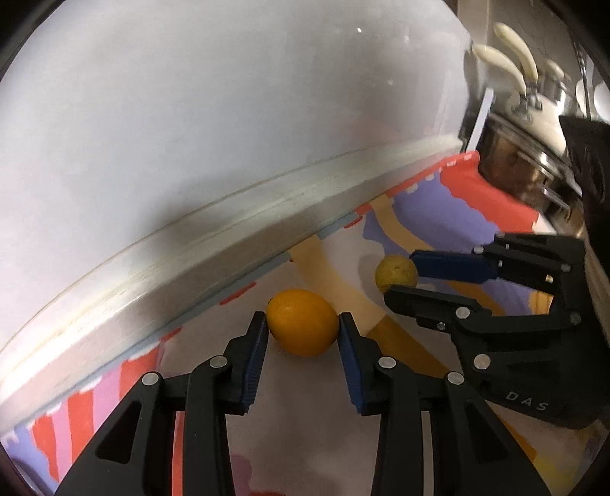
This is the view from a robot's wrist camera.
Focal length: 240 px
1. Which would the camera see as farther away: the surface at [217, 288] or the surface at [119, 316]?
the surface at [217, 288]
2. Distance of the surface at [177, 285] from the lens? Round it.
11 cm
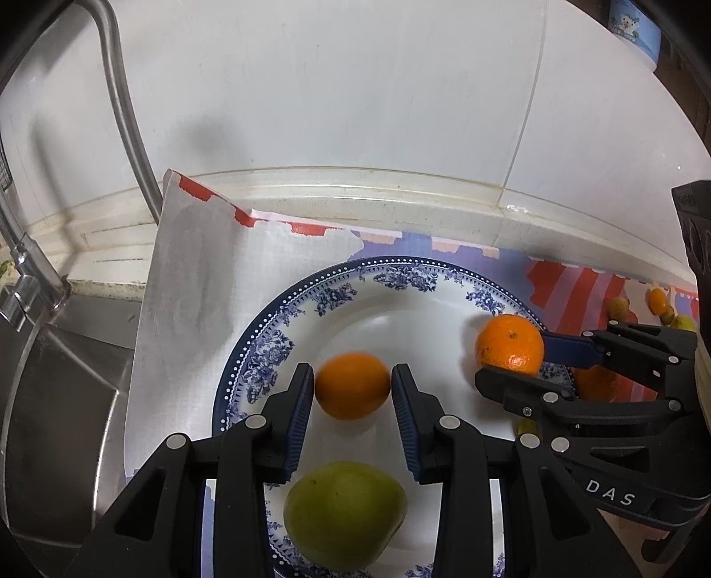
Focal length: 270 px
3. Which would the camera see as farther away: the surface at [420, 260] or the surface at [221, 426]?
the surface at [420, 260]
4. Distance of the surface at [568, 431] from the lens? Round it.
7 cm
